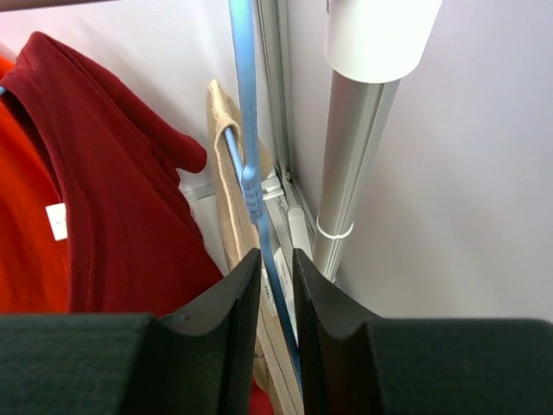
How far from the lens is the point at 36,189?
285 millimetres

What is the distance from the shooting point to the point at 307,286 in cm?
9.7

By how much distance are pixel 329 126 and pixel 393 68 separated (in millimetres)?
39

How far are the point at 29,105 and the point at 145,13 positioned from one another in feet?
0.647

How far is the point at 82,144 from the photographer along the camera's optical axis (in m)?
0.266

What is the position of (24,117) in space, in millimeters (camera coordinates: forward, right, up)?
(223, -171, 62)

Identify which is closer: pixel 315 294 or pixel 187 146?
pixel 315 294

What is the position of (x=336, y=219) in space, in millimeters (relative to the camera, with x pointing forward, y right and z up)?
(178, 29, -5)

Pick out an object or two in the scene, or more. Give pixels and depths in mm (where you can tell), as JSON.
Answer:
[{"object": "dark red shirt", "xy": [122, 216], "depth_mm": 286}, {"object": "blue hanger", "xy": [249, 163]}]

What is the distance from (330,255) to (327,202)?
6.5 centimetres

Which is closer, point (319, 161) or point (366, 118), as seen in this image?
point (366, 118)

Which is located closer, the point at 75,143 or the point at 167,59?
the point at 75,143

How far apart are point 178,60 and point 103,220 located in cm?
24.7

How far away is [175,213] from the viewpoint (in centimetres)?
41.4

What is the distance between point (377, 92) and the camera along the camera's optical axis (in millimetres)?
93

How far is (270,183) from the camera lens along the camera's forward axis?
25.89 inches

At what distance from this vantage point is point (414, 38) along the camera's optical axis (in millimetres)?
76

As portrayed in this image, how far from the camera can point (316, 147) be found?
452 mm
